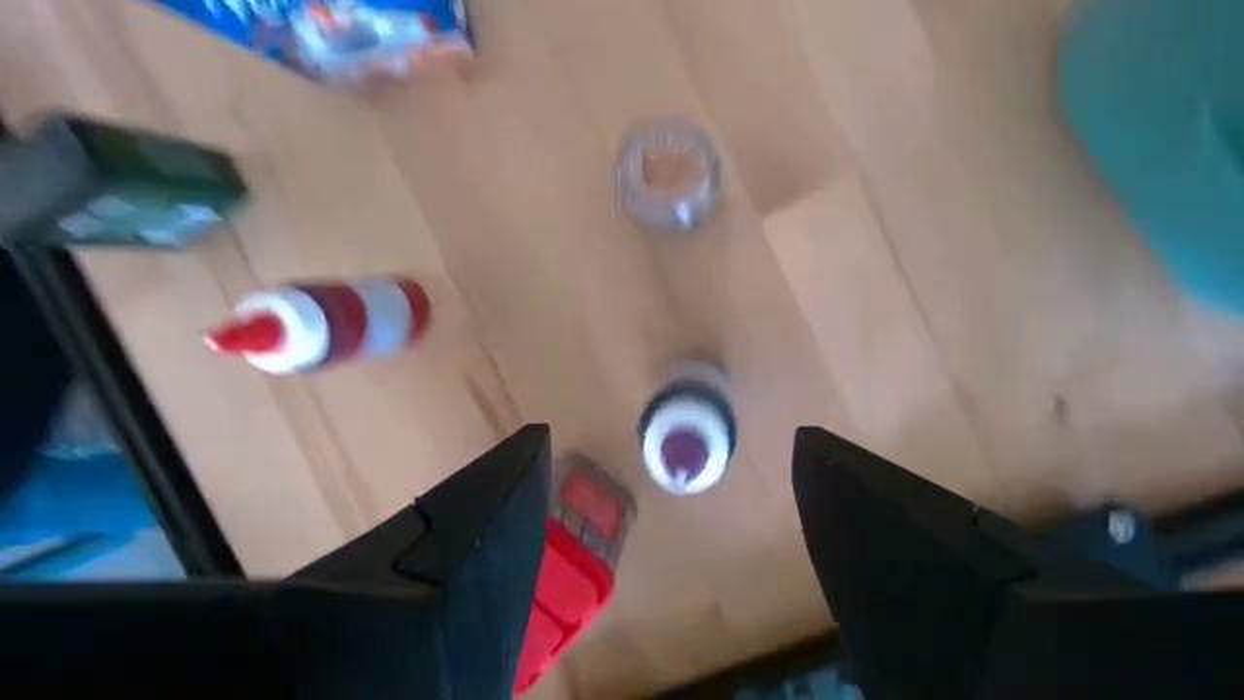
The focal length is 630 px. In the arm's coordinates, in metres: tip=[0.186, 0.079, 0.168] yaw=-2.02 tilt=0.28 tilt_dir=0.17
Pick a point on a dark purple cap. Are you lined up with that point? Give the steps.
Dark purple cap: at (685, 436)
Where the gripper would land: (709, 333)
Error right in the picture ≈ -0.004 m
Error up in the picture ≈ -0.021 m
Picture right, in the arm's axes = (cos(yaw), sin(yaw)) = (cos(-2.02), sin(-2.02)) = (-0.434, -0.901)
Picture up, in the arm's axes = (-sin(yaw), cos(yaw)) = (0.901, -0.434)
Move = error right × picture right + error up × picture up = -0.004 × (-0.434, -0.901) + (-0.021) × (0.901, -0.434) = (-0.017, 0.013) m
Target = tip + move = (0.186, 0.079) + (-0.017, 0.013) = (0.169, 0.092) m
Length of the move = √((-0.017)² + 0.013²) = 0.021 m
Lined up (within 0.02 m)? 0.021 ≥ 0.02, so no
